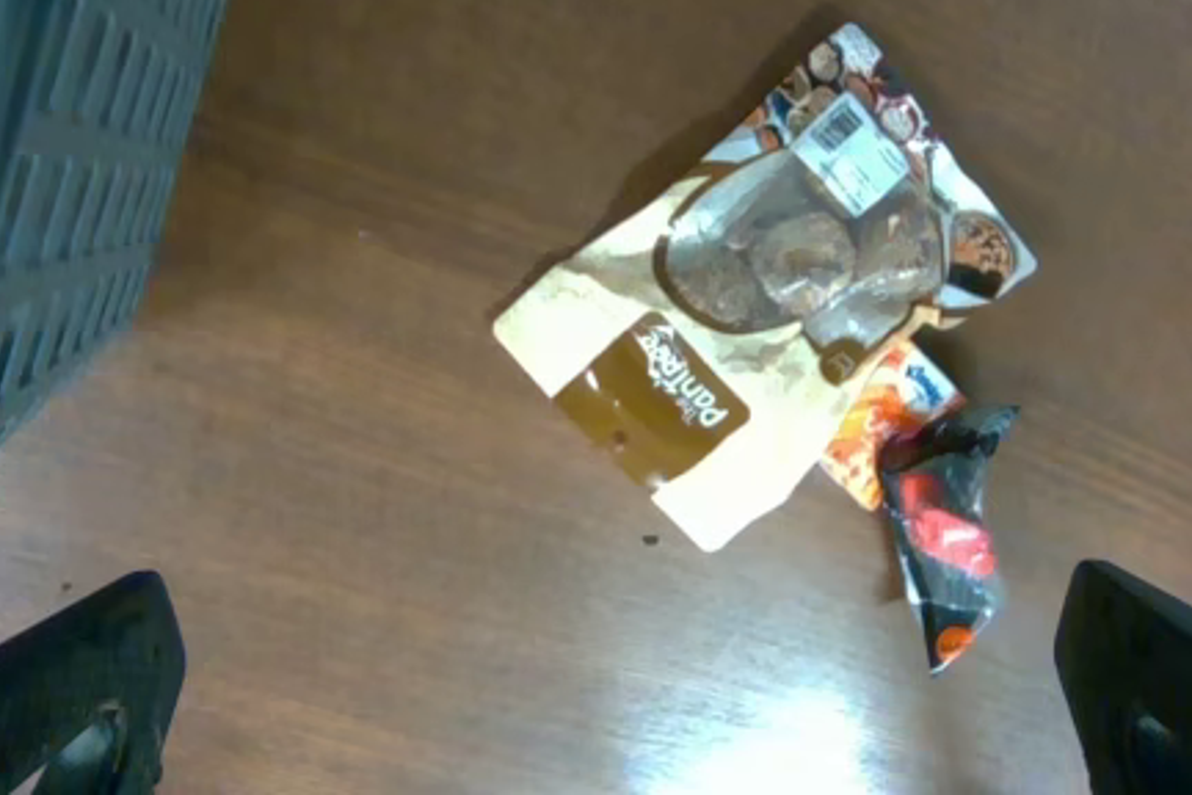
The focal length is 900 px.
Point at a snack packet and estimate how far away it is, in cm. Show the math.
Location: (934, 459)
Edges: (929, 657), (950, 415)
Span in pixels = sqrt((950 - 929)^2 + (657 - 415)^2) = 243 px
Physical span: about 12.9 cm
Distance from the camera = focal length * physical span / span in pixels = 900 * 12.9 / 243 = 47.8 cm
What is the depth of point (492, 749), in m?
0.447
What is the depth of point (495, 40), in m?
0.417
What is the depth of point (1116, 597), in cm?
8.6
